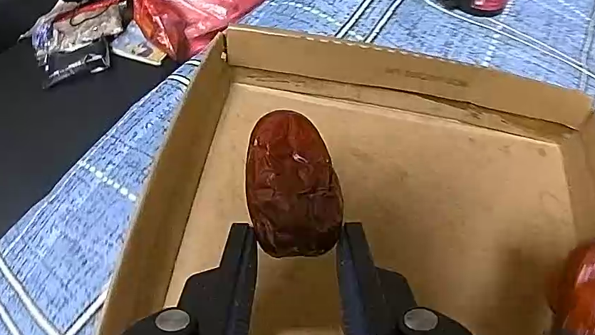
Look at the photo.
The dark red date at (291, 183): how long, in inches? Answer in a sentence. The physical length of the dark red date at (291, 183) comes to roughly 1.7 inches.
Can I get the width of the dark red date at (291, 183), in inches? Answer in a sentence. A gripper closing on the dark red date at (291, 183) needs an opening of about 1.0 inches.
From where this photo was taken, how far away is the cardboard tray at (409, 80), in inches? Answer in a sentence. Measured from the camera, the cardboard tray at (409, 80) is 8.3 inches away.
